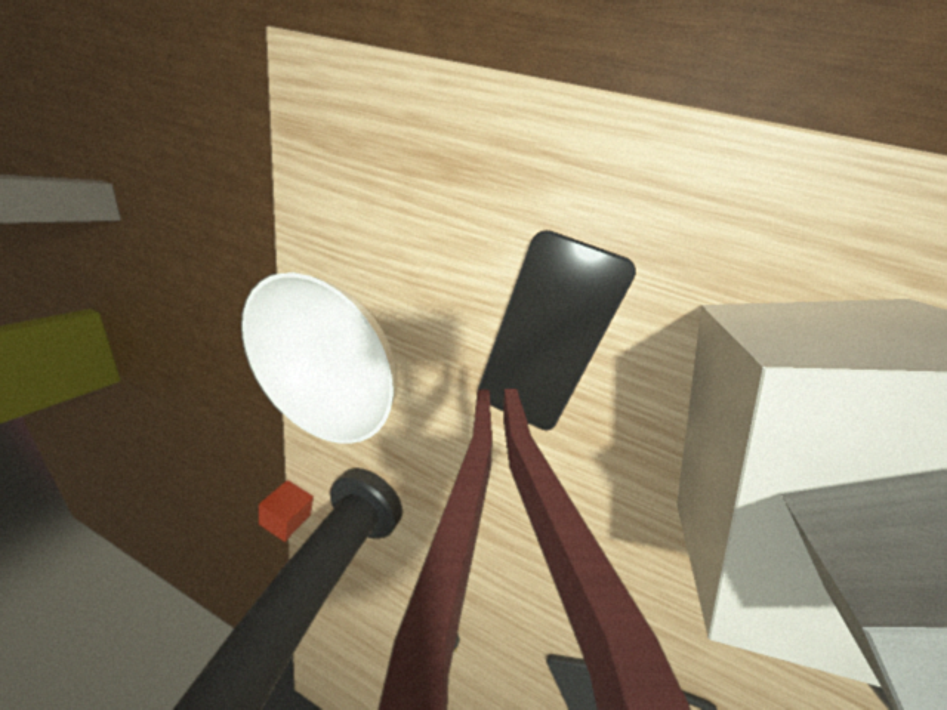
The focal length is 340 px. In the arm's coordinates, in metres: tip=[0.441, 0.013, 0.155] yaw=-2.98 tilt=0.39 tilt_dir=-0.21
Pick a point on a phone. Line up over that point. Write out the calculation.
Phone: at (555, 324)
Going straight down, the gripper lands at: (544, 320)
Error right in the picture: about 0.008 m
Error up in the picture: about -0.002 m
Picture right, in the arm's axes = (cos(yaw), sin(yaw)) = (cos(-2.98), sin(-2.98)) = (-0.987, -0.161)
Picture up, in the arm's axes = (-sin(yaw), cos(yaw)) = (0.161, -0.987)
Move = error right * picture right + error up * picture up = 0.008 * (-0.987, -0.161) + (-0.002) * (0.161, -0.987) = (-0.008, 0.001) m
Target = tip + move = (0.441, 0.013) + (-0.008, 0.001) = (0.433, 0.014) m
Length of the move = sqrt((-0.008)^2 + 0.001^2) = 0.008 m
Lined up before the move (within 0.02 m)? 0.008 < 0.02, so yes
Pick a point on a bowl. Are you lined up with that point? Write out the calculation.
Bowl: at (320, 357)
Going straight down, the gripper lands at: (544, 320)
Error right in the picture: about -0.219 m
Error up in the picture: about -0.064 m
Picture right, in the arm's axes = (cos(yaw), sin(yaw)) = (cos(-2.98), sin(-2.98)) = (-0.987, -0.161)
Picture up, in the arm's axes = (-sin(yaw), cos(yaw)) = (0.161, -0.987)
Move = error right * picture right + error up * picture up = -0.219 * (-0.987, -0.161) + (-0.064) * (0.161, -0.987) = (0.206, 0.098) m
Target = tip + move = (0.441, 0.013) + (0.206, 0.098) = (0.647, 0.111) m
Length of the move = sqrt(0.206^2 + 0.098^2) = 0.228 m
Lined up (within 0.02 m)? 0.228 >= 0.02, so no
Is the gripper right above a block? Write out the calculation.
Block: at (286, 509)
Going straight down, the gripper lands at: (544, 320)
Error right in the picture: about -0.293 m
Error up in the picture: about -0.271 m
Picture right, in the arm's axes = (cos(yaw), sin(yaw)) = (cos(-2.98), sin(-2.98)) = (-0.987, -0.161)
Picture up, in the arm's axes = (-sin(yaw), cos(yaw)) = (0.161, -0.987)
Move = error right * picture right + error up * picture up = -0.293 * (-0.987, -0.161) + (-0.271) * (0.161, -0.987) = (0.246, 0.315) m
Target = tip + move = (0.441, 0.013) + (0.246, 0.315) = (0.687, 0.328) m
Length of the move = sqrt(0.246^2 + 0.315^2) = 0.400 m
Lined up (within 0.02 m)? 0.400 >= 0.02, so no
